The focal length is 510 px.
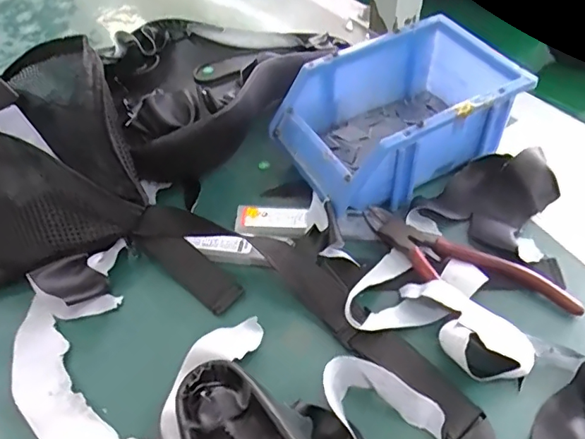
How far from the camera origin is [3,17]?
71.3cm

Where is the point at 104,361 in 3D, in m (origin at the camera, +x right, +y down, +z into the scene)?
(-0.129, 0.097, 0.345)

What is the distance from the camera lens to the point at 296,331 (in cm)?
35.2

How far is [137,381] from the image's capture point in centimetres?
32.9

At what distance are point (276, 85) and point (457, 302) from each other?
0.26m

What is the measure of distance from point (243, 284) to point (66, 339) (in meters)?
0.13

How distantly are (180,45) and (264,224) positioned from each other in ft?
0.76

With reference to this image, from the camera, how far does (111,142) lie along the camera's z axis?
38.5 centimetres

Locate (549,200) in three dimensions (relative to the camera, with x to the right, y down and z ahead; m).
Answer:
(0.203, -0.015, 0.405)

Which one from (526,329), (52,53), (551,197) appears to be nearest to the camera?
(526,329)

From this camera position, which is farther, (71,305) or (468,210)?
(468,210)

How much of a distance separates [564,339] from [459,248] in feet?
0.29

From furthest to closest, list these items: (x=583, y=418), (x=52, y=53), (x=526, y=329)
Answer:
(x=52, y=53) → (x=526, y=329) → (x=583, y=418)

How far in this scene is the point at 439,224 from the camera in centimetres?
40.4

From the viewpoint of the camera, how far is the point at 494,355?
0.30 meters

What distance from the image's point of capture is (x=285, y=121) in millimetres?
444

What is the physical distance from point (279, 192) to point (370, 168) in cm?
10.3

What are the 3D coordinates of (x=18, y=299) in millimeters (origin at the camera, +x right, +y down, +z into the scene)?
(-207, 61, 380)

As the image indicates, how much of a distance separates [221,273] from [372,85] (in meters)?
0.23

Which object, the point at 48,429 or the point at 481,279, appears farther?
the point at 481,279

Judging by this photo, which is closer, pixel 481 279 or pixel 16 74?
pixel 481 279

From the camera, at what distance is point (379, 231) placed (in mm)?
389

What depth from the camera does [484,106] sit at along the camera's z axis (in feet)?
1.27
